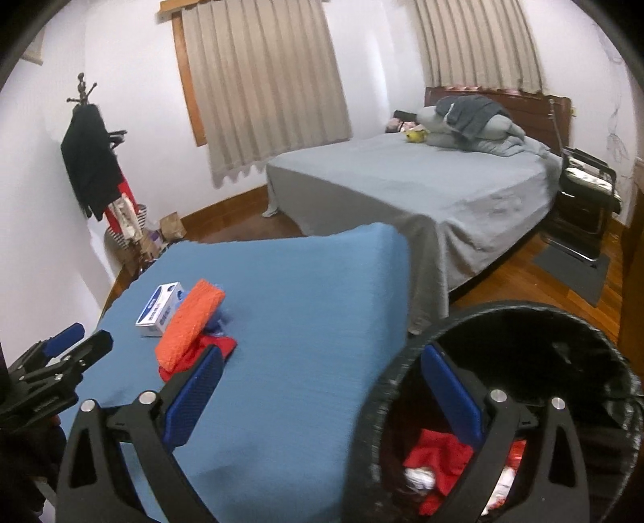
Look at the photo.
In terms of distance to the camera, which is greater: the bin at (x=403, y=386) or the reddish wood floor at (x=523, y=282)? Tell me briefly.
Probably the reddish wood floor.
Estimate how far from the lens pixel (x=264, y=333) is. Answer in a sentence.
Pixel (x=264, y=333) sits about 11.9 inches away.
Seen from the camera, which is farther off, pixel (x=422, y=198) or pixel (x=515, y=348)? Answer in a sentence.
It would be pixel (x=422, y=198).
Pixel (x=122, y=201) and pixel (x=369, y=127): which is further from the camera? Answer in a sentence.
The more distant is pixel (x=369, y=127).
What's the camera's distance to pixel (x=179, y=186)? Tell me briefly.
Approximately 79.5 inches.
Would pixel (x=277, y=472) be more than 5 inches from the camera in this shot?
yes
